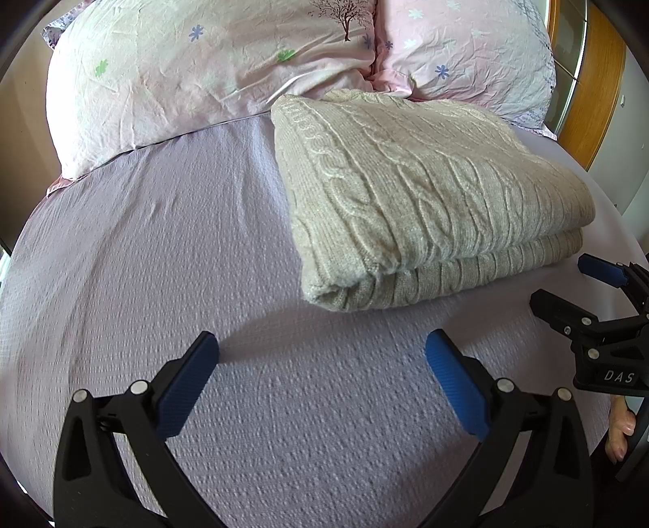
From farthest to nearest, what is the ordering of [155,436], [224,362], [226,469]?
1. [224,362]
2. [226,469]
3. [155,436]

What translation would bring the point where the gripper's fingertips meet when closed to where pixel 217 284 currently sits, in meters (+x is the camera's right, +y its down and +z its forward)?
(-0.059, -0.026, 0.000)

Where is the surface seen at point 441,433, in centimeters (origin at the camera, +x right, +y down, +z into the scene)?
(5.3, 7.4, 8.5)

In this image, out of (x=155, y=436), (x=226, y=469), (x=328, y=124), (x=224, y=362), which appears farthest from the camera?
(x=328, y=124)

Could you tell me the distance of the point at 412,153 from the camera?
0.111m

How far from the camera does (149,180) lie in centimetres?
19.2

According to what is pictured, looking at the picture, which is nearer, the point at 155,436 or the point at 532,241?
the point at 155,436

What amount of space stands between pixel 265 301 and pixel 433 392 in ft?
0.306

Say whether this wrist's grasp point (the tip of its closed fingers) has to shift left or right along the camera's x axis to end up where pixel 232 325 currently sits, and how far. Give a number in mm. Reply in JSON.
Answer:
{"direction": "left", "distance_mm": 45}

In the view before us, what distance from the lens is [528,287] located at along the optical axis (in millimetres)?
128

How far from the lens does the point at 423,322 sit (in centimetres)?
11.8

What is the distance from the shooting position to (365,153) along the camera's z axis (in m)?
0.110

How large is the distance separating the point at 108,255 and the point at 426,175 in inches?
8.54

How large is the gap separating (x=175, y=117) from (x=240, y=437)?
1.099 ft

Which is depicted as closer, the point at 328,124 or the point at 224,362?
the point at 224,362

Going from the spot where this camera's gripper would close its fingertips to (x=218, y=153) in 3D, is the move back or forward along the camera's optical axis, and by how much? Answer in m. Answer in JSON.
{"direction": "forward", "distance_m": 0.081}

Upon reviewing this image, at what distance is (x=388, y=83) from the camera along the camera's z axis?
0.965 feet

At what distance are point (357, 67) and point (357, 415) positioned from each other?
38.2 centimetres

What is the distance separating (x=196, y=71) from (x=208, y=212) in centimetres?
20.6

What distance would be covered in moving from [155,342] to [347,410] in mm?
104

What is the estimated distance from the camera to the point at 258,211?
0.163 m

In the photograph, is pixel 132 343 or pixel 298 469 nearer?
pixel 298 469

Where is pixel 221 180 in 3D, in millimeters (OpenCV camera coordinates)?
(-84, -72, 186)

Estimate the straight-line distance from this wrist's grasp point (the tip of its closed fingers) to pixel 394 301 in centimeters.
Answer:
4.2

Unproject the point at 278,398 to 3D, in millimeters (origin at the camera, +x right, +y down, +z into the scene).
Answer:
(-20, 56, 97)

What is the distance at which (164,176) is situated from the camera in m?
0.195

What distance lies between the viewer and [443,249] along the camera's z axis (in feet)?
0.323
